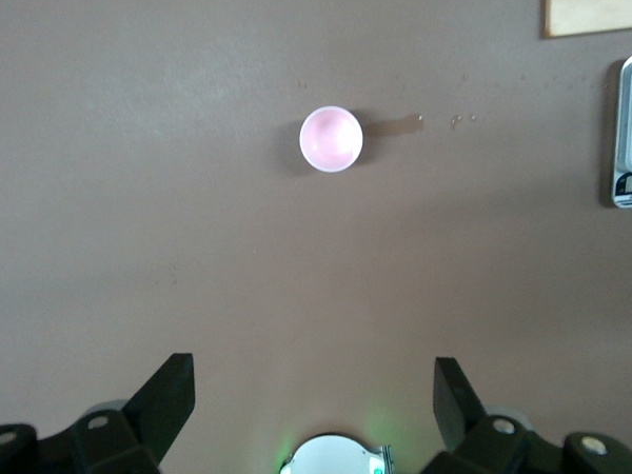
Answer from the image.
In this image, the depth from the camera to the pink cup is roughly 54.1 centimetres.
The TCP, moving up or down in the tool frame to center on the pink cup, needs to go 15.0 centimetres up.
